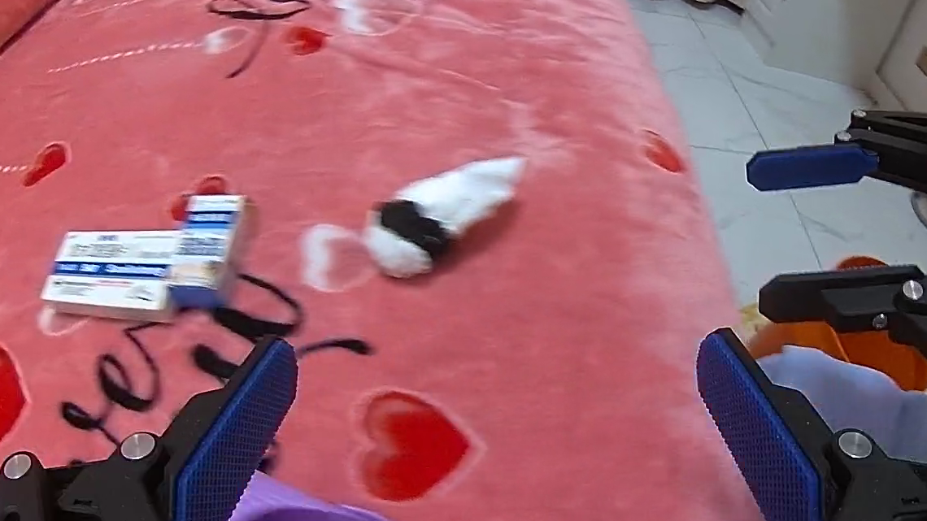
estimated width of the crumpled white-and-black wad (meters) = 0.04
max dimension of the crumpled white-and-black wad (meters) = 0.09
